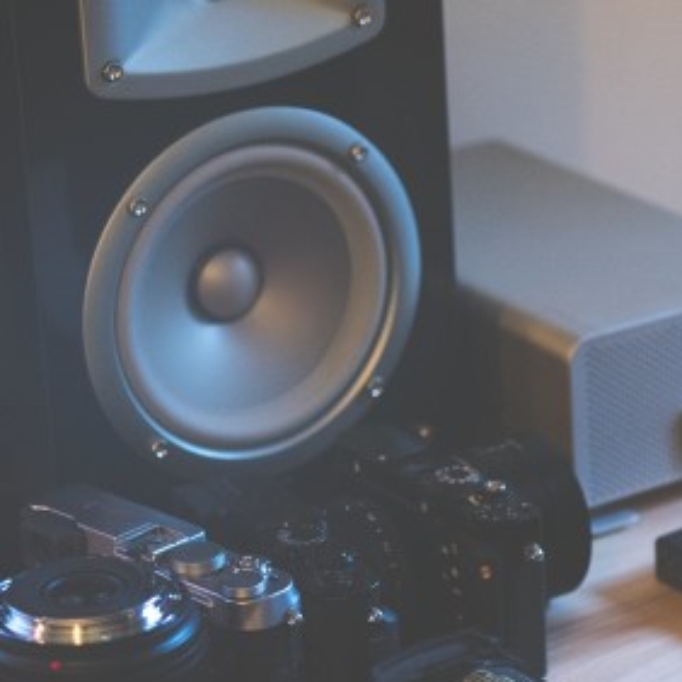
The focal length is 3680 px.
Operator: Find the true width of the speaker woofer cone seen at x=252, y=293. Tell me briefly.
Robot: Approximately 0.5 feet.
